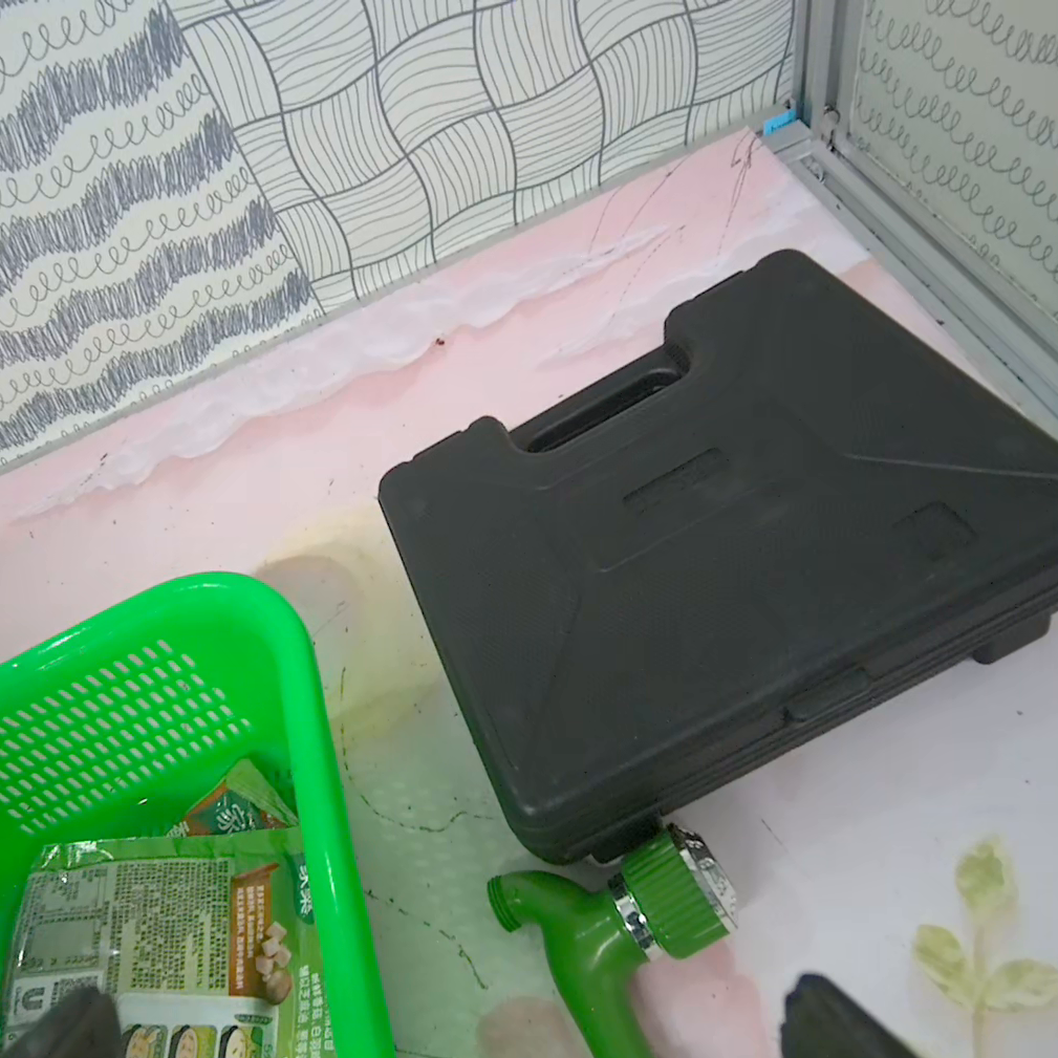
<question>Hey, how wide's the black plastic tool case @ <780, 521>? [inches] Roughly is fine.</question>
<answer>9 in</answer>
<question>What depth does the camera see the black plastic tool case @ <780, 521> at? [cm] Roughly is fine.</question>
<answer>26 cm</answer>
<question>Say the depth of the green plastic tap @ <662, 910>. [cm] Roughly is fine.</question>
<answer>24 cm</answer>
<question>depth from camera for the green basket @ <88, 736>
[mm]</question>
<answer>337 mm</answer>
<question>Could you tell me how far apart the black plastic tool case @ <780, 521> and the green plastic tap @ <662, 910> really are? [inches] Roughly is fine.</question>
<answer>5 in</answer>
